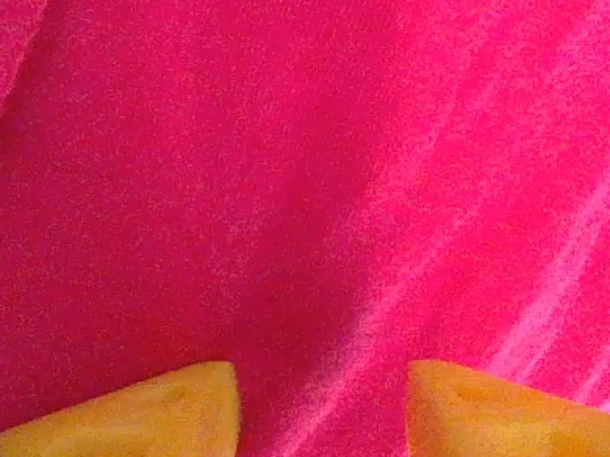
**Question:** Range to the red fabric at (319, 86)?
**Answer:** 8.3cm

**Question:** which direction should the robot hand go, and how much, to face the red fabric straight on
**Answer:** Right by 0.0cm and up by 4.5cm

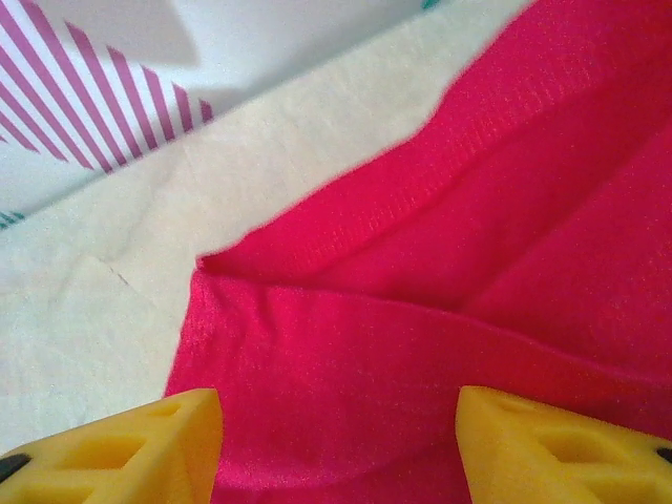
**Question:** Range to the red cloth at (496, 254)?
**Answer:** 10.0cm

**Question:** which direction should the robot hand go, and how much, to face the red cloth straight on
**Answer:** Right by 3.8cm and up by 2.8cm

